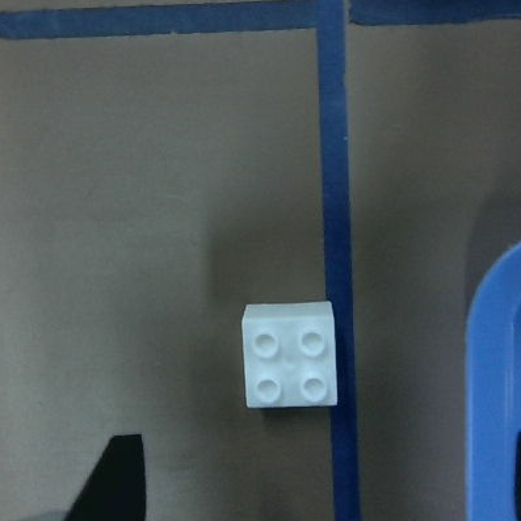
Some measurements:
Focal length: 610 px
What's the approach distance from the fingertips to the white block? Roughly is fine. 5 centimetres
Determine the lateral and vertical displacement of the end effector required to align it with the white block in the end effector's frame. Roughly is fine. 1 centimetre left, 1 centimetre up
